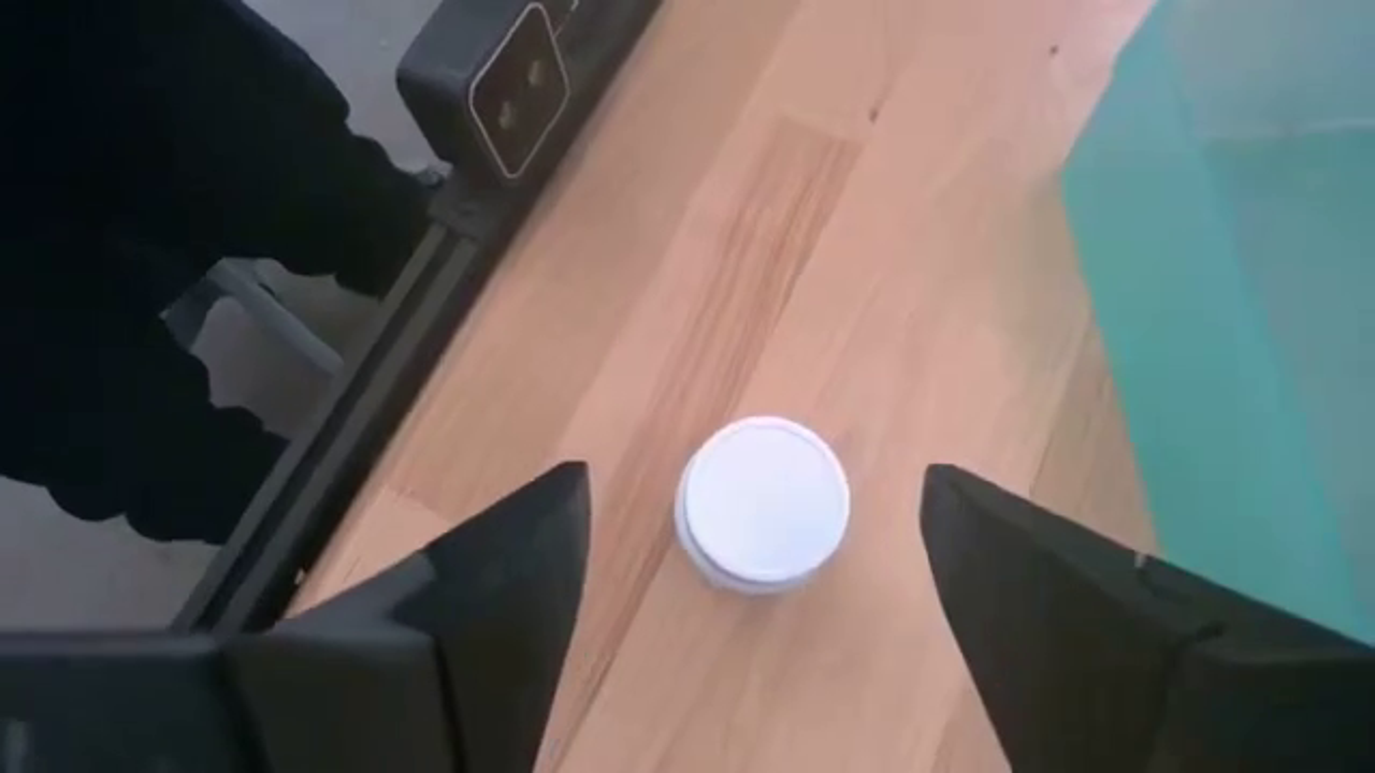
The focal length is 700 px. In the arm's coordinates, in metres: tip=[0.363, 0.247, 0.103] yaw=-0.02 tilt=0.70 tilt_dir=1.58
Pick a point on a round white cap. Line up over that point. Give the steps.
Round white cap: pixel (761, 490)
Spot straight below the gripper: (739, 541)
Offset right in the picture ≈ 0.005 m
Offset up in the picture ≈ 0.011 m
Picture right, in the arm's axes = (cos(yaw), sin(yaw)) = (cos(-0.02), sin(-0.02)) = (1.000, -0.020)
Picture up, in the arm's axes = (-sin(yaw), cos(yaw)) = (0.020, 1.000)
Move = offset right * picture right + offset up * picture up = 0.005 * (1.000, -0.020) + 0.011 * (0.020, 1.000) = (0.005, 0.011) m
Target = tip + move = (0.363, 0.247) + (0.005, 0.011) = (0.368, 0.258) m
Distance to move = sqrt(0.005^2 + 0.011^2) = 0.012 m
Lined up to begin with (within 0.02 m)? 0.012 < 0.02, so yes
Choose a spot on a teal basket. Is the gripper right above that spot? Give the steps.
Teal basket: pixel (1195, 331)
Spot straight below the gripper: (739, 541)
Offset right in the picture ≈ 0.122 m
Offset up in the picture ≈ 0.056 m
Picture right, in the arm's axes = (cos(yaw), sin(yaw)) = (cos(-0.02), sin(-0.02)) = (1.000, -0.020)
Picture up, in the arm's axes = (-sin(yaw), cos(yaw)) = (0.020, 1.000)
Move = offset right * picture right + offset up * picture up = 0.122 * (1.000, -0.020) + 0.056 * (0.020, 1.000) = (0.123, 0.054) m
Target = tip + move = (0.363, 0.247) + (0.123, 0.054) = (0.486, 0.301) m
Distance to move = sqrt(0.123^2 + 0.054^2) = 0.134 m
Lined up (within 0.02 m)? 0.134 >= 0.02, so no
